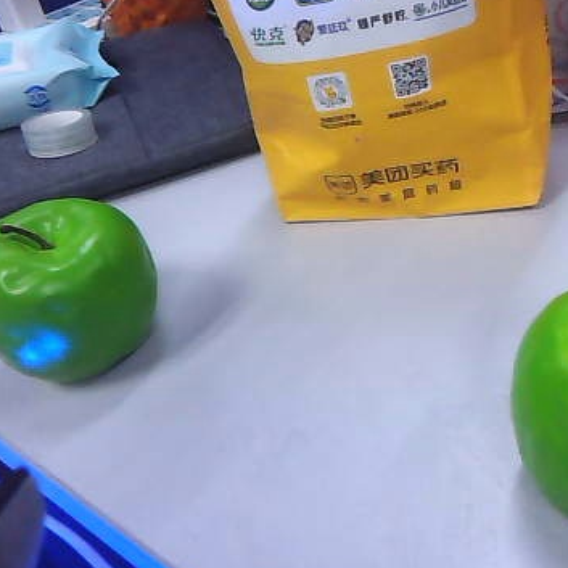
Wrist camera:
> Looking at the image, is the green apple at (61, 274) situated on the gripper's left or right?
Left
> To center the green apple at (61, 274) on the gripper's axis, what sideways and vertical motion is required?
13.3 cm left, 11.0 cm down
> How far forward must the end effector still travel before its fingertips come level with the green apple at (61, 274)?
18.1 cm
